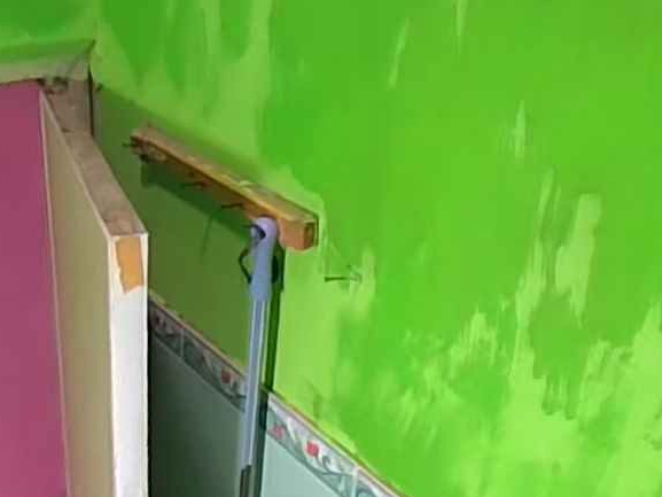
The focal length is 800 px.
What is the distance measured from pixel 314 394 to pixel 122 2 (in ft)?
2.24

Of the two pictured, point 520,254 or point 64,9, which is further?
point 64,9

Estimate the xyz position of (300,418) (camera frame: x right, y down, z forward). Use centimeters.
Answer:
(-4.3, 23.3, 108.7)

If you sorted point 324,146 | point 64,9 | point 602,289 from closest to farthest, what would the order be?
1. point 602,289
2. point 324,146
3. point 64,9

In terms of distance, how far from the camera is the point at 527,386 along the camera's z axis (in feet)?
2.57

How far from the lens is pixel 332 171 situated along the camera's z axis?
3.073 feet

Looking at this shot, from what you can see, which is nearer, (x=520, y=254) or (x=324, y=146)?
(x=520, y=254)

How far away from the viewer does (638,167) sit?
0.65 meters

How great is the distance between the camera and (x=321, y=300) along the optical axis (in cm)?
100.4

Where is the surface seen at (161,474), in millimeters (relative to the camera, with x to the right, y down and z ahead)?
(-368, 491, 1697)

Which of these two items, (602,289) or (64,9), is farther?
(64,9)

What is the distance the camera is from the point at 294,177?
1.00 m

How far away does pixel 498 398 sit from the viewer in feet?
2.67

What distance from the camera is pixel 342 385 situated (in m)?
1.01

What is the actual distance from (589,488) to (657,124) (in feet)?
1.11

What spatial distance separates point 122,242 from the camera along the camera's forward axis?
79.6 centimetres

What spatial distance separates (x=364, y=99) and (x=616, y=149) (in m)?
0.30

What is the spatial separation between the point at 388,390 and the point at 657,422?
0.32 m

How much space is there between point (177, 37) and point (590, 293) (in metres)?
0.71

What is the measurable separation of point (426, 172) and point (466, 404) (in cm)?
24.6

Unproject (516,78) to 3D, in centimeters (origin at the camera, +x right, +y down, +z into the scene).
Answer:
(16.4, -15.1, 72.8)

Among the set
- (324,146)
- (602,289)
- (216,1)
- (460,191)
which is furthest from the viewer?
(216,1)

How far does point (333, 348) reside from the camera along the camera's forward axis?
1.00m
